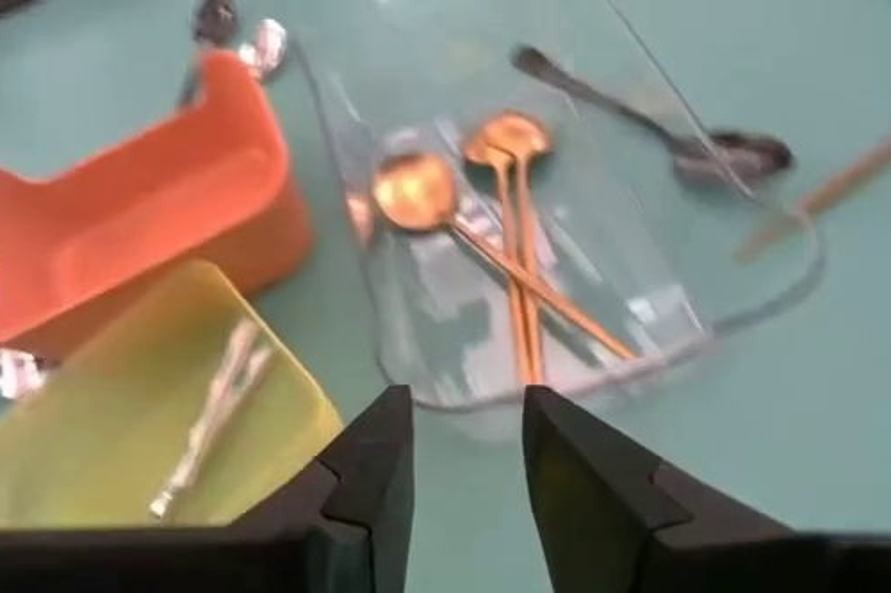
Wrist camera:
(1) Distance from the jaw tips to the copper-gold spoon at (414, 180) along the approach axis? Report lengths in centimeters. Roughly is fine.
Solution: 26 cm
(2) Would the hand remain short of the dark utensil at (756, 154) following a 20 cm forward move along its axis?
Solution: yep
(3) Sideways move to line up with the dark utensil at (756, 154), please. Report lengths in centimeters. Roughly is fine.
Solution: 18 cm to the right
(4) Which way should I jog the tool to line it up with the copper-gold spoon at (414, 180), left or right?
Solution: left
